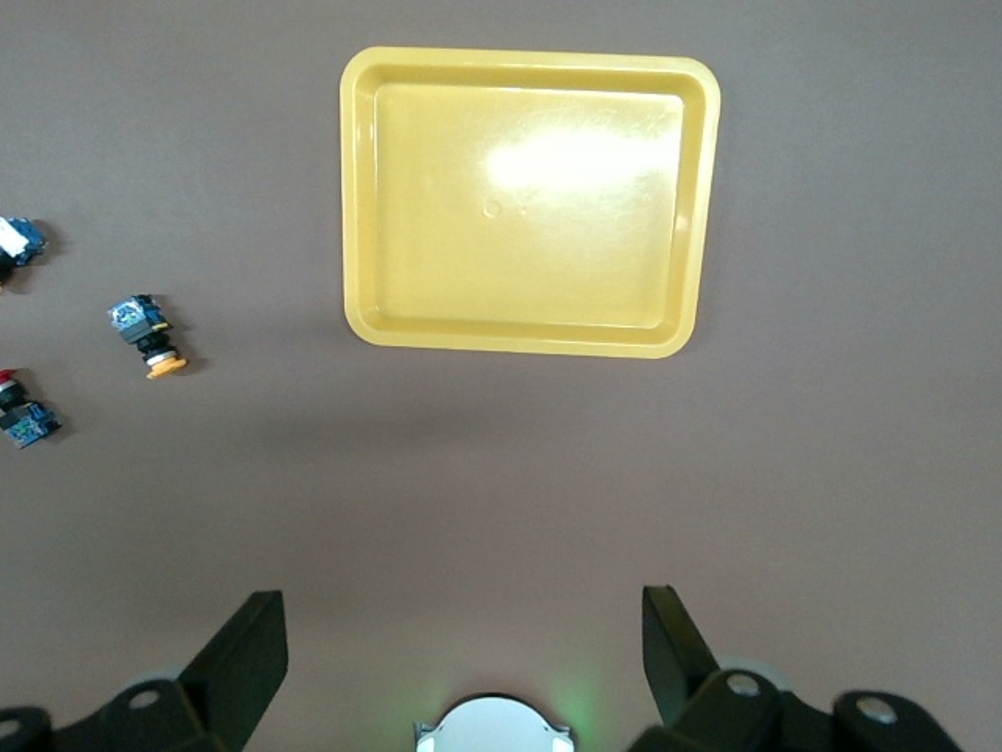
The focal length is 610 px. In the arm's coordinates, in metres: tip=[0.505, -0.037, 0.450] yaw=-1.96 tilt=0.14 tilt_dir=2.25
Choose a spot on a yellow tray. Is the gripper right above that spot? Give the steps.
Yellow tray: pixel (517, 336)
Going straight down, the gripper lands at: (519, 333)
Gap right in the image ≈ -0.001 m
Gap up in the image ≈ -0.002 m
Image right, in the arm's axes = (cos(yaw), sin(yaw)) = (cos(-1.96), sin(-1.96)) = (-0.379, -0.925)
Image up, in the arm's axes = (-sin(yaw), cos(yaw)) = (0.925, -0.379)
Move = gap right · image right + gap up · image up = -0.001 · (-0.379, -0.925) + (-0.002) · (0.925, -0.379) = (-0.001, 0.002) m
Goal = tip + move = (0.505, -0.037) + (-0.001, 0.002) = (0.504, -0.035) m
Distance to move = √((-0.001)² + 0.002²) = 0.002 m
Lined up (within 0.02 m)? 0.002 < 0.02, so yes
